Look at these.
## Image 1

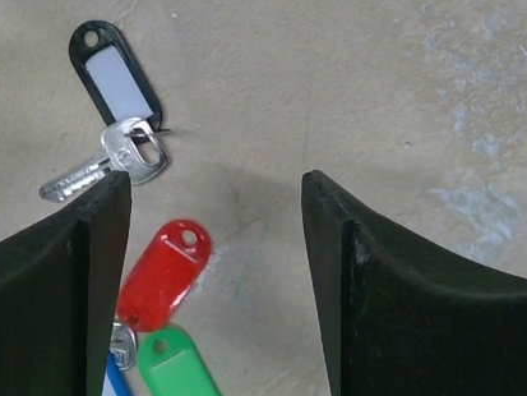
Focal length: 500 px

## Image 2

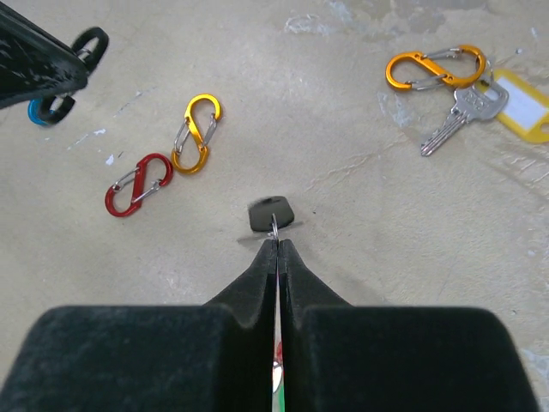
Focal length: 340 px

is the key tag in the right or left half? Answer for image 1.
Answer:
left
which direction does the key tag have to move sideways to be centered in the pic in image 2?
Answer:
left
